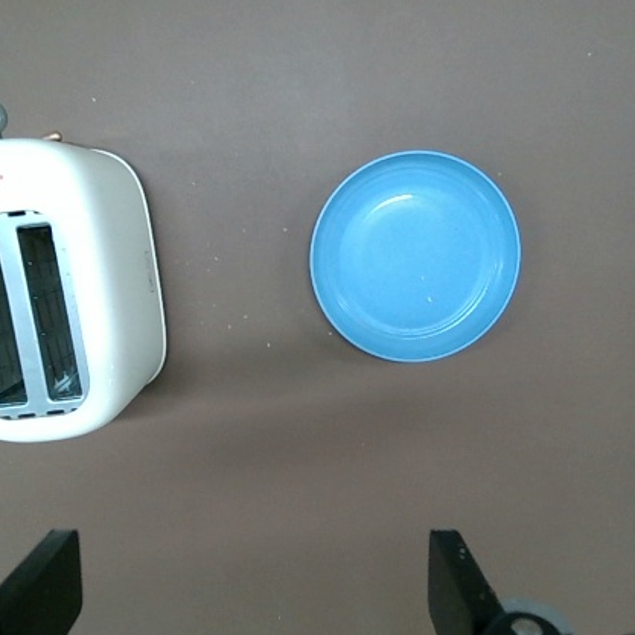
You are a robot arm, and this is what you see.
The gripper's maximum opening is 0.1 meters. Is the blue plate at (416, 235) narrow enough to go between the fingers? (yes/no)
No.
in the image, relative to the satin white toaster, is the blue plate at (416, 235) left or right?
right
